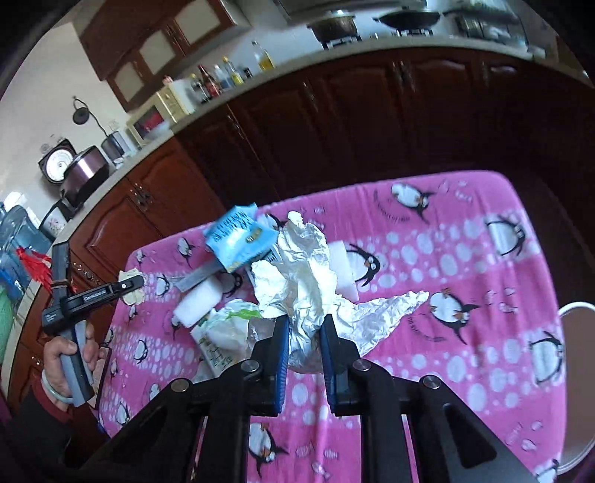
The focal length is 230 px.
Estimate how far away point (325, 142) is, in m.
0.99
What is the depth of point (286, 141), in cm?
101.8
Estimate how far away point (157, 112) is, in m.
1.03
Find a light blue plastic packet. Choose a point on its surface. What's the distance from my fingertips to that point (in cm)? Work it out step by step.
Where the fingertips would meet: at (301, 327), depth ≈ 12.9 cm
Light blue plastic packet: at (236, 239), depth ≈ 26.9 cm
Forward = object depth − fingertip depth = 26.9 − 12.9 = 14.0 cm
Right of the fingertips ≈ -7.7 cm
Down from the fingertips ≈ -6.7 cm
Total distance = √(forward² + right² + down²) = √(14.0² + (-7.7)² + (-6.7)²) = 17.3 cm
